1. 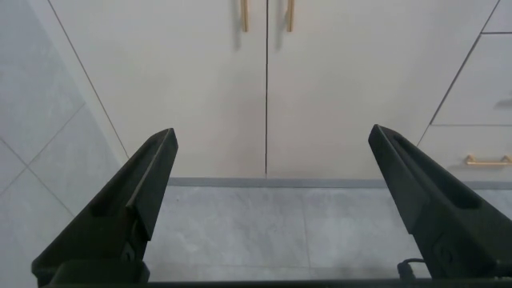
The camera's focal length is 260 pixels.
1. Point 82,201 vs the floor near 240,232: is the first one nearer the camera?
yep
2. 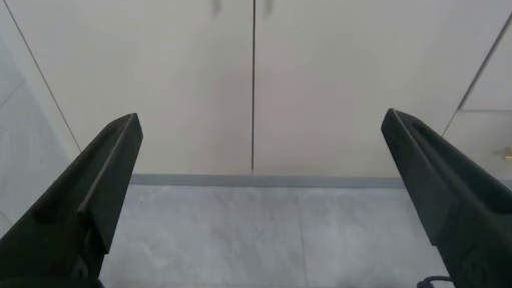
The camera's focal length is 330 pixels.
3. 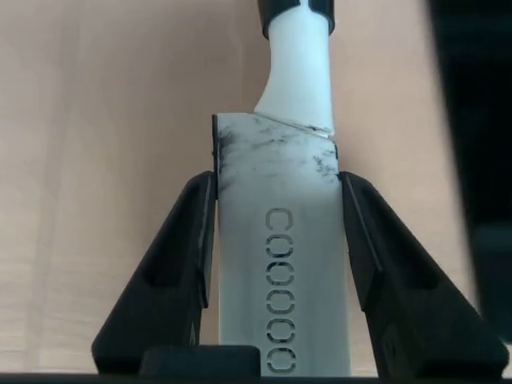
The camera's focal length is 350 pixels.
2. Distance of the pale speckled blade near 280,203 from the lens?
around 11.7 cm
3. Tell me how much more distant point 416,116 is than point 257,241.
around 9.2 cm
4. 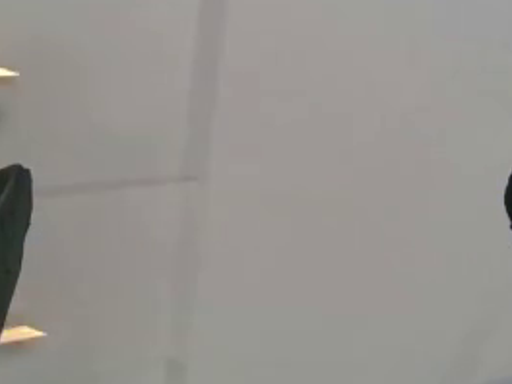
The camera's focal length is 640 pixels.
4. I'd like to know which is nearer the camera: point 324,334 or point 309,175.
point 309,175
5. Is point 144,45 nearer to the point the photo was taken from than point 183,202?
yep
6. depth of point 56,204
around 49.8 cm
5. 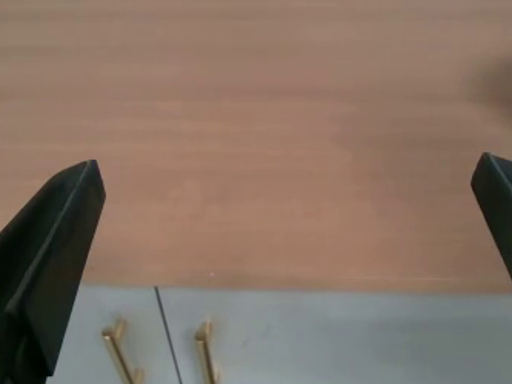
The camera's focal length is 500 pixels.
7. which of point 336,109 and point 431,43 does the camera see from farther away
point 431,43
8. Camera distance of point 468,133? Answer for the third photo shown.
around 20.3 cm
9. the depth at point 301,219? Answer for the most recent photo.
around 42.9 cm
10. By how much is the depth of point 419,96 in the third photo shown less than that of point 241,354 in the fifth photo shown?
27.7 cm
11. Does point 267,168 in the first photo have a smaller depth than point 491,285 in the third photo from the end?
nope
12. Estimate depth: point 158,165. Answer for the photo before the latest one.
around 51.9 cm
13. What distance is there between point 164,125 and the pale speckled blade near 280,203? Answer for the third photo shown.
around 11.7 cm
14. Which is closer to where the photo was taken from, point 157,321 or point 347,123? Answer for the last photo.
point 157,321
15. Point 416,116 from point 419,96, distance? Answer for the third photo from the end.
around 1.4 cm
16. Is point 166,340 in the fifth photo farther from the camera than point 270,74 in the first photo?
nope
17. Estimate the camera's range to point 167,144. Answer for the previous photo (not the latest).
around 51.2 cm
